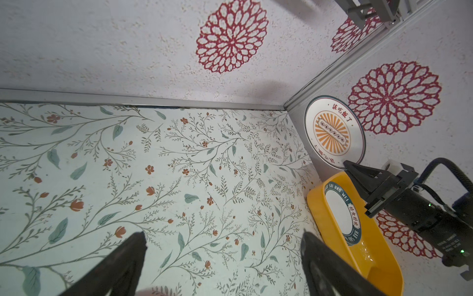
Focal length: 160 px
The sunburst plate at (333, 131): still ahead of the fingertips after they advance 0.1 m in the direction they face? Yep
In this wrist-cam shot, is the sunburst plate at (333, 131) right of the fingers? Yep
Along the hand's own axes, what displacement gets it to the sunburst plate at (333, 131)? 0.287 m to the right, then 0.067 m down, then 0.326 m forward
